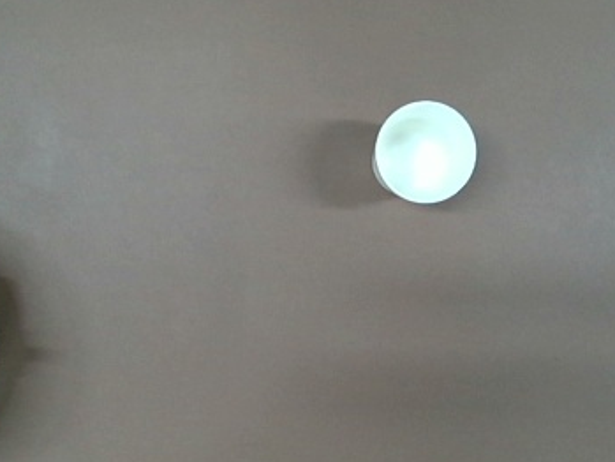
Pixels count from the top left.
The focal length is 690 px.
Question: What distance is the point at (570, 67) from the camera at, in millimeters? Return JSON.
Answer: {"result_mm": 615}

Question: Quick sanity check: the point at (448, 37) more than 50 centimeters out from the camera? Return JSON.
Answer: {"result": true}

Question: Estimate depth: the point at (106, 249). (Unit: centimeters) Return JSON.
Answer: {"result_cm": 59.2}

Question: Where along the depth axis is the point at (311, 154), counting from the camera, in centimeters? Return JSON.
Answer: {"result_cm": 60.2}

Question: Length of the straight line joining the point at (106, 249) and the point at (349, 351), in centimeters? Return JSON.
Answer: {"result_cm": 23.2}

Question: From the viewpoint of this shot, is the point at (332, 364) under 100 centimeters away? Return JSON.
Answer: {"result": true}

